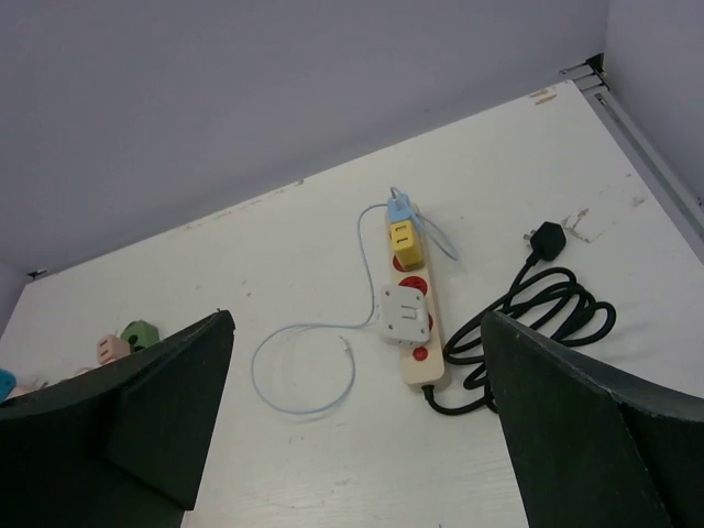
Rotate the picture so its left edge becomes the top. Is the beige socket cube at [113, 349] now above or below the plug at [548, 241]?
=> above
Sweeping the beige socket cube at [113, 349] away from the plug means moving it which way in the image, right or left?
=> left
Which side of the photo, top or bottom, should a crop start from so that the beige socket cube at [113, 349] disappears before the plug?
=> bottom
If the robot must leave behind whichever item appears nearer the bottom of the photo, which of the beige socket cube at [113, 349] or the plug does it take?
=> the plug
